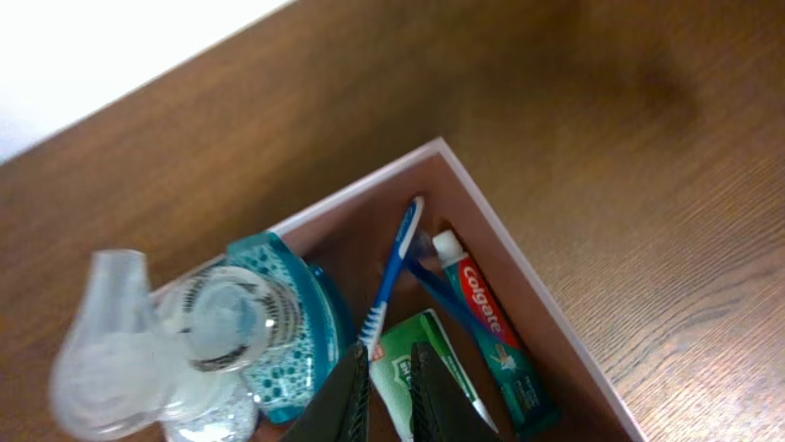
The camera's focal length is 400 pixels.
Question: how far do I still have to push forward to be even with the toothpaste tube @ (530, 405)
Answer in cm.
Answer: 11.0 centimeters

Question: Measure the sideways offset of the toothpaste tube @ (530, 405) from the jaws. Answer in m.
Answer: right 0.090 meters

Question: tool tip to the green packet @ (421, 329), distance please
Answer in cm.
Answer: 16.8 centimeters

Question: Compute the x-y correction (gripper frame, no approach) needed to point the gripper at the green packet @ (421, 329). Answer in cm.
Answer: right 1.8 centimeters / down 10.4 centimeters

